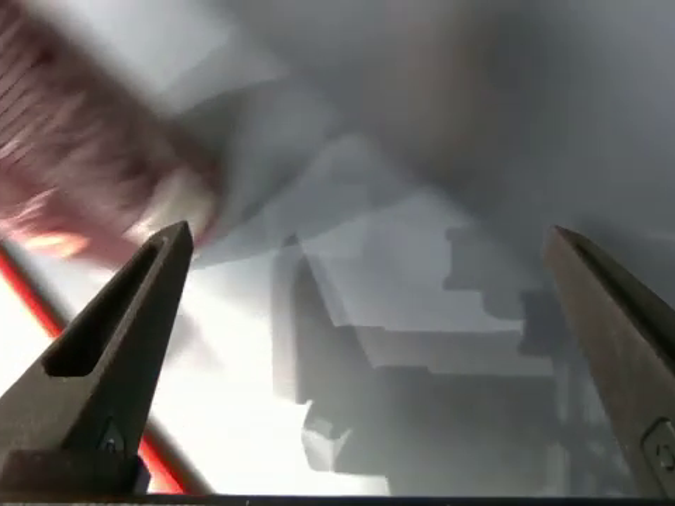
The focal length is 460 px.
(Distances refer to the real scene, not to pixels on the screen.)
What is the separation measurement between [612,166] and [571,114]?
2.9 cm

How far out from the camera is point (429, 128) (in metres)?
0.207

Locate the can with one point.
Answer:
(31, 141)

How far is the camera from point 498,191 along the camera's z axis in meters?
0.197

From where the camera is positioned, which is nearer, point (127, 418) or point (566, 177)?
point (127, 418)

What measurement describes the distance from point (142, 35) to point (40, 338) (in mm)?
152

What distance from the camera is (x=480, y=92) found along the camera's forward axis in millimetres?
211

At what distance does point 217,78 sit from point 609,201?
184 millimetres

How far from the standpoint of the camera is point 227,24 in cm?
22.6

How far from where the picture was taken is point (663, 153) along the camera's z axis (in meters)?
0.196

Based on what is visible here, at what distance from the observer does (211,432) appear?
18.0 cm

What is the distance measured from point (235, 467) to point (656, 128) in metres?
0.227

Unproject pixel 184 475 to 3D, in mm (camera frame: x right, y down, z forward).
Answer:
(-59, 86, 177)

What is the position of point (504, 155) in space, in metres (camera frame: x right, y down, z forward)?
(0.073, -0.043, 0.201)

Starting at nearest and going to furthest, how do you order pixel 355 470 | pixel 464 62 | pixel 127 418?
pixel 127 418
pixel 355 470
pixel 464 62

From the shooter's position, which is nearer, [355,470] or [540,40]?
[355,470]

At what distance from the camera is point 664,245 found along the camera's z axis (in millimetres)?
184

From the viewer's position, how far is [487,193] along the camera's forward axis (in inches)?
7.76
